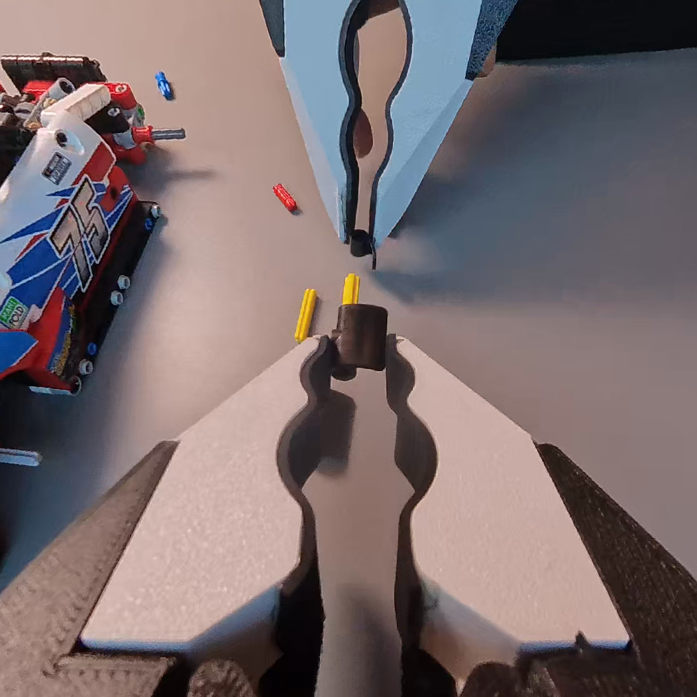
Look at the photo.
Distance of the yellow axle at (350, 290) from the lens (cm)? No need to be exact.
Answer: approx. 17 cm
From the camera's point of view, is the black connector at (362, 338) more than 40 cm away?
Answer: no
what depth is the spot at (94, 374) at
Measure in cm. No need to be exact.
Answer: approx. 20 cm
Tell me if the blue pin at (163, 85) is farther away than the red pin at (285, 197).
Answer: yes
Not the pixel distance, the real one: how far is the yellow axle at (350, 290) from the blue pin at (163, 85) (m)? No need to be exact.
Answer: approx. 0.19 m
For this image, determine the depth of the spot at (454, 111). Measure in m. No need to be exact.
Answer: approx. 0.18 m
